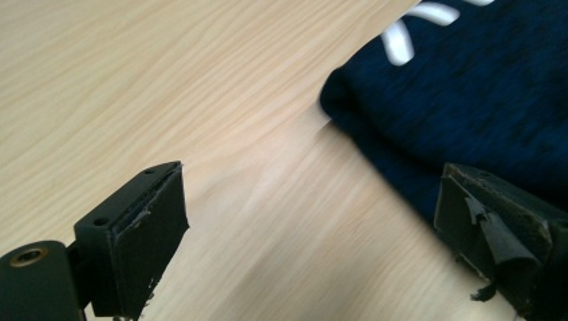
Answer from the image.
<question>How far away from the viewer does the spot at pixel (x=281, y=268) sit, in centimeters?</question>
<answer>about 13 centimeters</answer>
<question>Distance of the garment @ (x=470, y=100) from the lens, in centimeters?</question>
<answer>about 15 centimeters</answer>
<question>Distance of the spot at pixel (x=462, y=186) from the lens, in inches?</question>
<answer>about 3 inches</answer>
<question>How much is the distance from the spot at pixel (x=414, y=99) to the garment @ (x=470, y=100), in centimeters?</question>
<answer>about 3 centimeters</answer>
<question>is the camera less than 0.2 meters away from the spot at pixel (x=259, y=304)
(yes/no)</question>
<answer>yes</answer>
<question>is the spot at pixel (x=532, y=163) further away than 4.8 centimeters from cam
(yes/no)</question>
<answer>yes</answer>
